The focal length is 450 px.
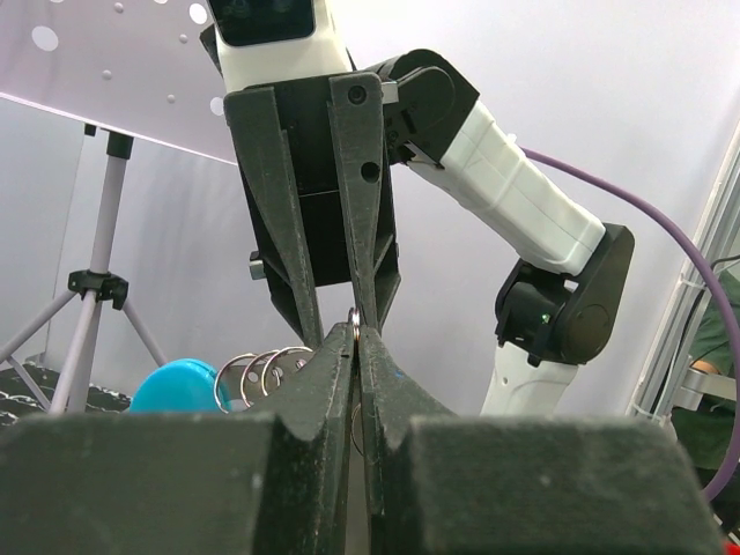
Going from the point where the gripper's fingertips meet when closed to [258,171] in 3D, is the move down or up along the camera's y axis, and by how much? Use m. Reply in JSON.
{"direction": "up", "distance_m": 0.064}

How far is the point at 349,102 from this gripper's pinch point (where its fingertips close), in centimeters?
10.1

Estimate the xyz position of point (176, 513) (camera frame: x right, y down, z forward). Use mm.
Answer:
(-12, 15, 29)

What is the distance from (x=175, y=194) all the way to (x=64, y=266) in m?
0.282

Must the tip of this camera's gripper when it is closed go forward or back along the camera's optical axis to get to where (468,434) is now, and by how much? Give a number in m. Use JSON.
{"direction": "back", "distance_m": 0.117}

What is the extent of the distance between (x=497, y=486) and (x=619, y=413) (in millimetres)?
842

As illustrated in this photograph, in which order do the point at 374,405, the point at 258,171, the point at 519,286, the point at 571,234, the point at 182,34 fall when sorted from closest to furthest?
the point at 374,405 → the point at 258,171 → the point at 571,234 → the point at 519,286 → the point at 182,34

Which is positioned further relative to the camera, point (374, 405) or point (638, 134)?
point (638, 134)

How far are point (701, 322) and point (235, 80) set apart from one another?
748mm

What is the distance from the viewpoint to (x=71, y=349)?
48.1cm

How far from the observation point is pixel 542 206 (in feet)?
1.221

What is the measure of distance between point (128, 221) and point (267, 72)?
2.284 feet

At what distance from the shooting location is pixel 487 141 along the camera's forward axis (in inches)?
13.03

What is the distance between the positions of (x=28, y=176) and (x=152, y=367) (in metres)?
0.389

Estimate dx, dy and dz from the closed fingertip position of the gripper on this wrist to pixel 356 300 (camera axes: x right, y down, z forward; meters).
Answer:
(0.000, -0.011, 0.026)

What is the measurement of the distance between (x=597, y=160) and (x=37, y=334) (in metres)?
1.027

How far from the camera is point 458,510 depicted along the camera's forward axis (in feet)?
0.097

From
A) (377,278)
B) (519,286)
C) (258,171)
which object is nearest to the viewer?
(258,171)

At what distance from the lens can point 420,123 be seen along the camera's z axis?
0.946 feet

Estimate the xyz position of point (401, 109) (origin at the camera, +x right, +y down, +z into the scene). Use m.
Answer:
(0.025, -0.107, 0.281)

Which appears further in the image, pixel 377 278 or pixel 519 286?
pixel 519 286

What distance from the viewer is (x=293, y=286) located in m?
0.178

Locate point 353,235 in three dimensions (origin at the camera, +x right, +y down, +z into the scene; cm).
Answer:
(-0.3, -1.9, 18.3)

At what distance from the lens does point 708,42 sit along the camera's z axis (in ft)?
2.119

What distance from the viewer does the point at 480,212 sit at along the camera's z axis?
0.365 metres

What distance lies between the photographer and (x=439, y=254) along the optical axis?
2.395ft

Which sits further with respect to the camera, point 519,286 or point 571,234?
point 519,286
